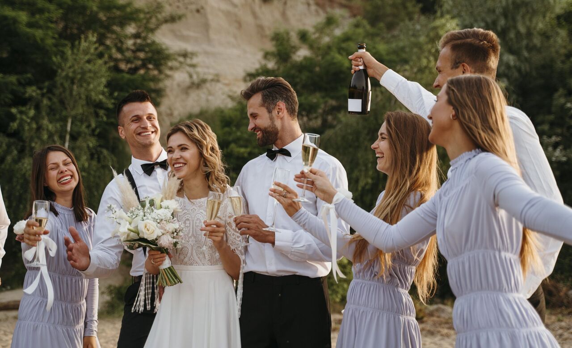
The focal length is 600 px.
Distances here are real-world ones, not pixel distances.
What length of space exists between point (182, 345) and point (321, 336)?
1041mm

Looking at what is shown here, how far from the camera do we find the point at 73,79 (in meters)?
15.4

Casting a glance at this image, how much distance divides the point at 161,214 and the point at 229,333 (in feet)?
3.25

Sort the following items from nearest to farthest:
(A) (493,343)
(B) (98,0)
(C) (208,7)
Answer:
(A) (493,343) < (B) (98,0) < (C) (208,7)

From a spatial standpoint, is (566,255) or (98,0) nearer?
(566,255)

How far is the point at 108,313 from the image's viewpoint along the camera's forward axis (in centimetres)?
1355

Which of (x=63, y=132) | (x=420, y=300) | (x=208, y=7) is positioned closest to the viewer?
(x=420, y=300)

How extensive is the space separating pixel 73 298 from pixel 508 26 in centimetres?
1706

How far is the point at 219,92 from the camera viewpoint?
880 inches

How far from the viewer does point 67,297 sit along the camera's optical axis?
473cm

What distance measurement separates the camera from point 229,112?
18406 mm

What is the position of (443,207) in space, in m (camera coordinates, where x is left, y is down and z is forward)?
(-0.78, 0.17, 2.96)

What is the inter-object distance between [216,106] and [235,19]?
18.9ft

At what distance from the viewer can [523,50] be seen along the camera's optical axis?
1858 cm

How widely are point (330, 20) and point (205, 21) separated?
21.2 ft

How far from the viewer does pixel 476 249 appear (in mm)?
2777

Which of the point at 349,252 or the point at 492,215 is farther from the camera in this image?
the point at 349,252

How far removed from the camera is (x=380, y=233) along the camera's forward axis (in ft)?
10.6

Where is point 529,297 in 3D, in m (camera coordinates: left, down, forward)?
(-1.47, 0.74, 3.59)

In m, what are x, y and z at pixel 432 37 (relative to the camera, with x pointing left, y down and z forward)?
(-4.08, -3.79, 16.55)

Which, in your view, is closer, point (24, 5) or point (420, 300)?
point (420, 300)

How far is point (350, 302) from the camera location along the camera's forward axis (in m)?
3.93

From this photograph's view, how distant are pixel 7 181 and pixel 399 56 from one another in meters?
11.7
